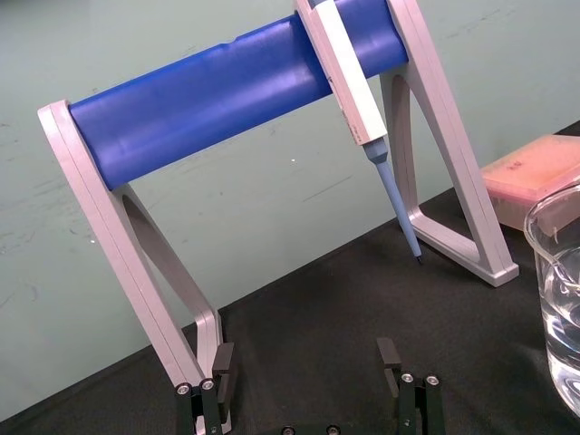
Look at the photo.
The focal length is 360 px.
The scene depth at the spot at (201, 34) is 567 mm.
The scene depth at the spot at (256, 69) is 263 mm.
The scene depth at the spot at (532, 79) is 771 mm.
The scene depth at the spot at (97, 144) is 257 mm.
